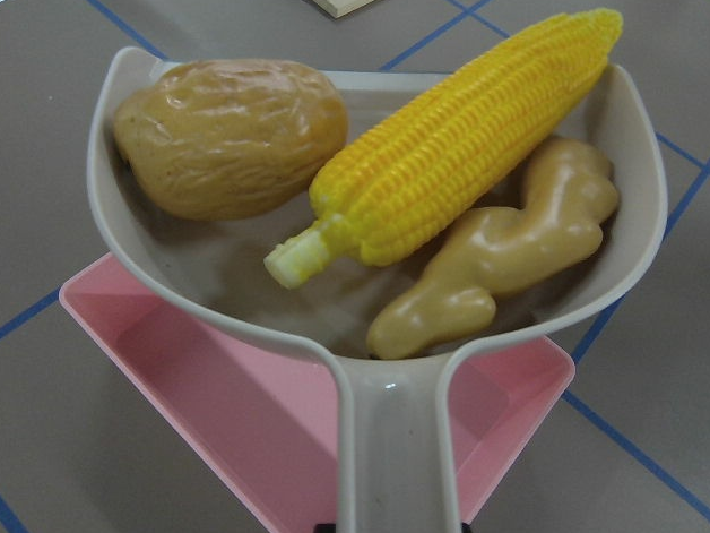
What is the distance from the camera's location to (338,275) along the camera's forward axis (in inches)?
8.30

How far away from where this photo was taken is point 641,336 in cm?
54.6

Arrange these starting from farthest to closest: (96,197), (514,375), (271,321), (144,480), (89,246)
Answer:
(89,246) → (514,375) → (144,480) → (271,321) → (96,197)

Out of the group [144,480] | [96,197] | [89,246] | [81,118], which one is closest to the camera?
[96,197]

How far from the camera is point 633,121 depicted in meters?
0.205

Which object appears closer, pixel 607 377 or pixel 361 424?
pixel 361 424

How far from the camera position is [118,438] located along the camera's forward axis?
43.2cm

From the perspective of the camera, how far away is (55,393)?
1.453 feet

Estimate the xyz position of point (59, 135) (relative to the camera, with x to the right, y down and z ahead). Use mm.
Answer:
(-323, -143, 573)

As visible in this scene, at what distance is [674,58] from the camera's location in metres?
0.791

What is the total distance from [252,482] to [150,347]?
148mm

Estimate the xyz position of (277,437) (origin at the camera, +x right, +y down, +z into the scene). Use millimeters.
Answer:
(-66, 145, 444)

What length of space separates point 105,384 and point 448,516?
40.7 centimetres

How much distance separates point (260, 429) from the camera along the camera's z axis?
1.462 ft

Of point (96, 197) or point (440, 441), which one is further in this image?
point (96, 197)

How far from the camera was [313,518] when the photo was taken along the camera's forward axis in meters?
0.417

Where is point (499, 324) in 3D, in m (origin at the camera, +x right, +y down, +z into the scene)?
(0.052, 0.021, 0.188)

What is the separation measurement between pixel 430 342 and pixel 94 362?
1.256ft

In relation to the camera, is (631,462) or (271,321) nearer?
(271,321)

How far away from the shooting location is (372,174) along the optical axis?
180 millimetres

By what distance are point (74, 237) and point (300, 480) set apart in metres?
0.320

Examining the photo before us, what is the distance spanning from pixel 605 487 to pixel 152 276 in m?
0.456

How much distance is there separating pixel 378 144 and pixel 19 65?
61.9cm
